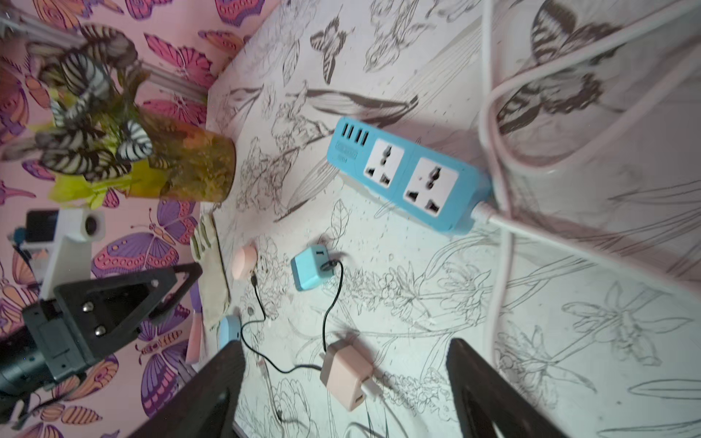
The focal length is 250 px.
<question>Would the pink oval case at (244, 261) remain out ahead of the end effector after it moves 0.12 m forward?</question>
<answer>Yes</answer>
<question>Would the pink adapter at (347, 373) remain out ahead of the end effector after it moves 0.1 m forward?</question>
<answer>No</answer>
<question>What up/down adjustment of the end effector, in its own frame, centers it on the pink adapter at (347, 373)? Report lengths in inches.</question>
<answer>Down: 6 in</answer>
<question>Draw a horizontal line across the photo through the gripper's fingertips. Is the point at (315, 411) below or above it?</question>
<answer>Below</answer>
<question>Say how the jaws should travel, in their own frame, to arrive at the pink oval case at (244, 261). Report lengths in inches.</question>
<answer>Left: 7 in / down: 6 in / forward: 11 in</answer>
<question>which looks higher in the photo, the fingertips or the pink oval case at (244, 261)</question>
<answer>The pink oval case at (244, 261)</answer>
